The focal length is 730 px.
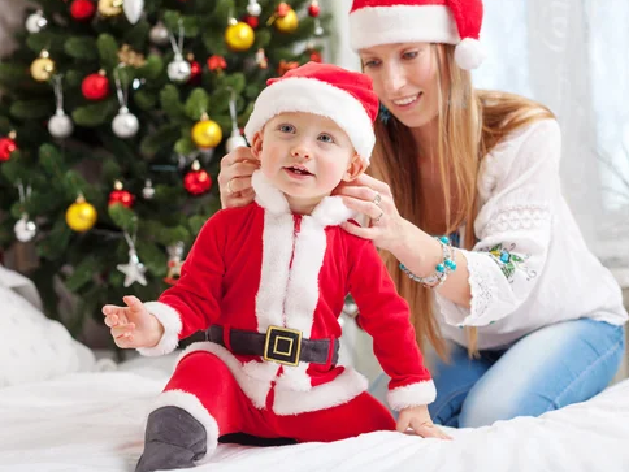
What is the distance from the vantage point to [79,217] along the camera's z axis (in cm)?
209

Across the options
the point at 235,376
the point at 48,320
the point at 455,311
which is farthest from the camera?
the point at 48,320

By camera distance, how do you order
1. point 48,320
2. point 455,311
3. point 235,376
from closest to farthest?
point 235,376, point 455,311, point 48,320

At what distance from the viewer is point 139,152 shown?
231 cm

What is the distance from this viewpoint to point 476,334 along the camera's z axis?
1640mm

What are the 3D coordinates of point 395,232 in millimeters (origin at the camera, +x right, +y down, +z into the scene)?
(133, -6, 1210)

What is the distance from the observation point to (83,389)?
5.30ft

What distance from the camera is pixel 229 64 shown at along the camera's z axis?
237cm

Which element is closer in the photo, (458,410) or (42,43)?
(458,410)

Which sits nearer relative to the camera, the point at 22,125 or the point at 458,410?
the point at 458,410

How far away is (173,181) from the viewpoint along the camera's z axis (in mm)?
2271

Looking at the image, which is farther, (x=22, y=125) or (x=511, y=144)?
(x=22, y=125)

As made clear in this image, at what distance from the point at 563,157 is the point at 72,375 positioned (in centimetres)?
154

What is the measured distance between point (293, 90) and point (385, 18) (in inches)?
19.3

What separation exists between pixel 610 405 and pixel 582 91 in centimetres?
127

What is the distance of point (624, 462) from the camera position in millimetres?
885

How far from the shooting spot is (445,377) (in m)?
1.72

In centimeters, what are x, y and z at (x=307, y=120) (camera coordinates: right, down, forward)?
(-1, -17, 108)

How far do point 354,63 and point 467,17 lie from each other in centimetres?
114

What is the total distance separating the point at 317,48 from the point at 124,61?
629mm

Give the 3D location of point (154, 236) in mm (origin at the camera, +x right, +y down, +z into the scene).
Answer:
(-467, 0, 2114)

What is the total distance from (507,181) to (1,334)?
1.24 metres

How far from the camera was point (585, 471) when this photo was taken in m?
0.88
